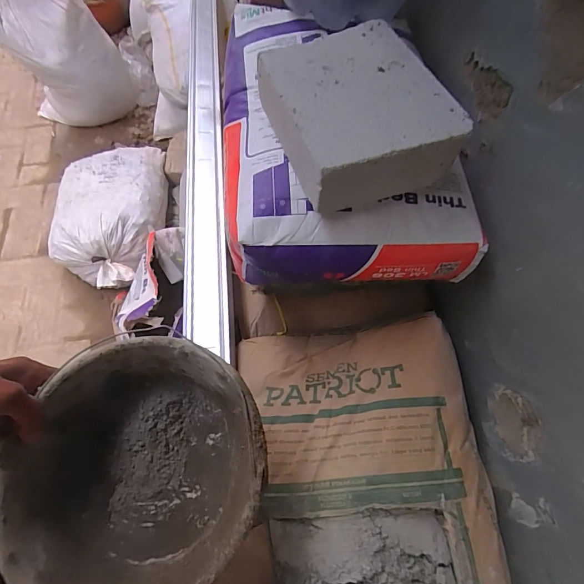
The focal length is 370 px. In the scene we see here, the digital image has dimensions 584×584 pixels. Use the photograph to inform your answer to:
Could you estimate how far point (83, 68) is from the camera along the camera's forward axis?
1205 mm

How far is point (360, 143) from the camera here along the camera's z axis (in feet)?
1.302

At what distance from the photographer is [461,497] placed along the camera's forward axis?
460 millimetres

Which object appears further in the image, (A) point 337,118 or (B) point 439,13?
(B) point 439,13

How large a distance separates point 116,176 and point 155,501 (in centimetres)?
103.0

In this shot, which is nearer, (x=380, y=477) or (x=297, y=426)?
(x=380, y=477)

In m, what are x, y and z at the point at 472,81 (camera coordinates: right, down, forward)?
(0.268, -0.313, 0.554)

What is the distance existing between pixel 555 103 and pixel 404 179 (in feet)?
0.575

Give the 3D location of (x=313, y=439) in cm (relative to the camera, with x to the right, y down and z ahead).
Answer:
(2.9, 20.2, 51.0)

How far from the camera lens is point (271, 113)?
1.707 feet

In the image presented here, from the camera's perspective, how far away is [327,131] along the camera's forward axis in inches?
16.34

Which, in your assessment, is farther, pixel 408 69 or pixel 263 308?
pixel 263 308

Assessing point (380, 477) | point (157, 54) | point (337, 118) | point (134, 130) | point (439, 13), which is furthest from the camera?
point (134, 130)

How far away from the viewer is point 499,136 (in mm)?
511

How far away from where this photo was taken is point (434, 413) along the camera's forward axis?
495 millimetres

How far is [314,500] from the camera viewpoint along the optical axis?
47.3 centimetres

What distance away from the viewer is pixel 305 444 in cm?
51.1

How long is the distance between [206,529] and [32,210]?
129.1cm

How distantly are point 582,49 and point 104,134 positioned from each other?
1.515 meters

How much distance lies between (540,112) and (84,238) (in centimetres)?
108.0

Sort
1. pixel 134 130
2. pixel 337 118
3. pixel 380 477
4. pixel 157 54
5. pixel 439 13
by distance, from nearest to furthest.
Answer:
1. pixel 337 118
2. pixel 380 477
3. pixel 439 13
4. pixel 157 54
5. pixel 134 130

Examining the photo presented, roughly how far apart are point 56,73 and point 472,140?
1.345m

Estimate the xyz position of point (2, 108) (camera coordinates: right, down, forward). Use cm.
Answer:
(-118.4, -75.1, 152.2)
